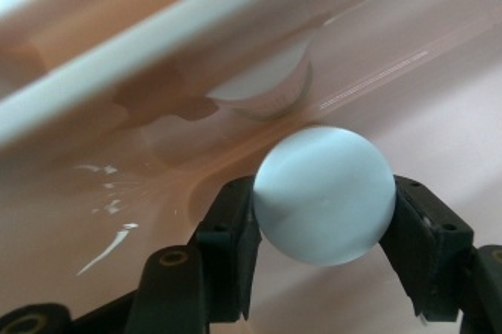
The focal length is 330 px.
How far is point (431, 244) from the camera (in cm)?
7.3
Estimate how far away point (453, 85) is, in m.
0.149
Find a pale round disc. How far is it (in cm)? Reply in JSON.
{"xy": [323, 182], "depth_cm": 9.0}
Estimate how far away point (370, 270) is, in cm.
16.1
